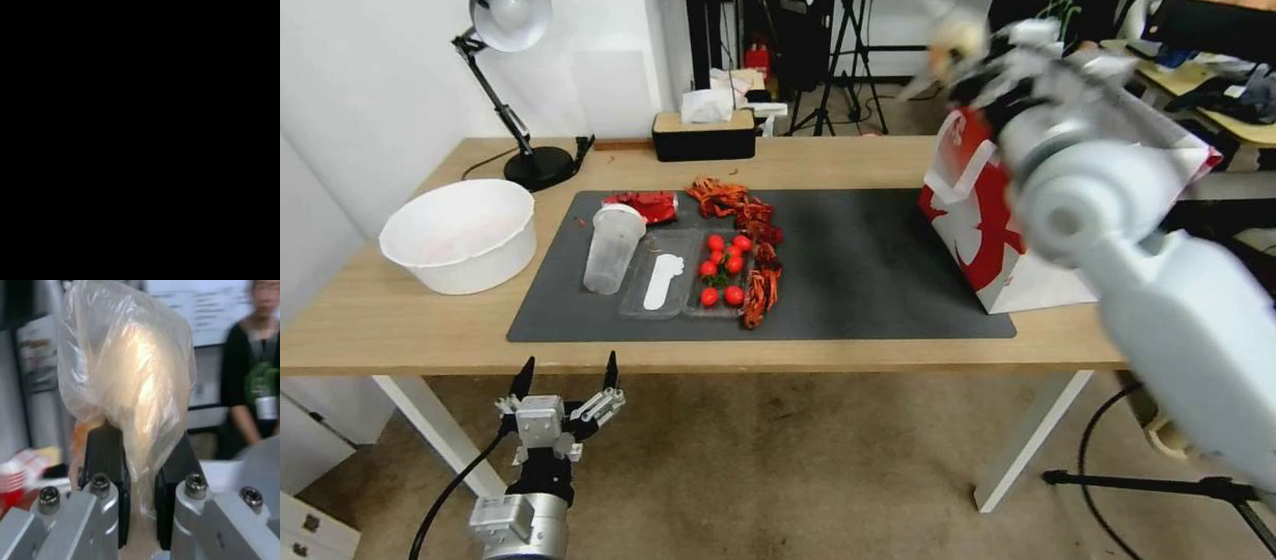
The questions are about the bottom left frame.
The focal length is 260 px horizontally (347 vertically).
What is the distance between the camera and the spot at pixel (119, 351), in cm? 12 cm
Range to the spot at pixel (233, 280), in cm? 233 cm
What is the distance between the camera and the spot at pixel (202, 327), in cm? 239 cm
